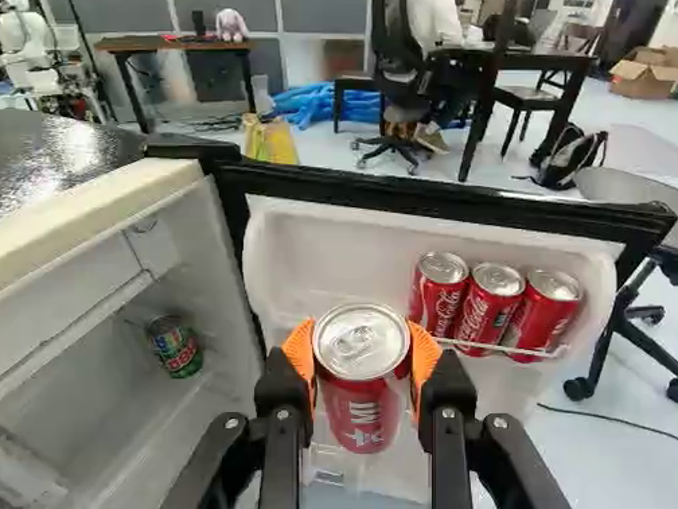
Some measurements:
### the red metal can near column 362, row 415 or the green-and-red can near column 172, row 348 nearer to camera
The red metal can

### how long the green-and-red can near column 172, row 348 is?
About 11.6cm

